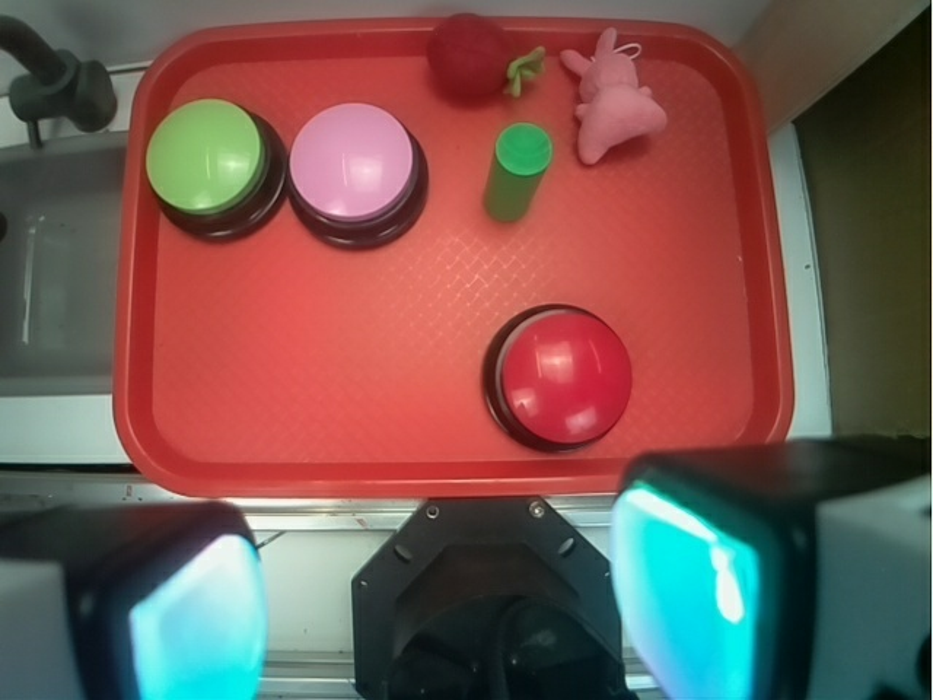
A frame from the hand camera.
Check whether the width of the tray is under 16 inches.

yes

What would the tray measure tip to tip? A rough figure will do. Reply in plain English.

16 inches end to end.

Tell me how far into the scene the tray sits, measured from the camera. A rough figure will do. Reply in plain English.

Looks like 11 inches.

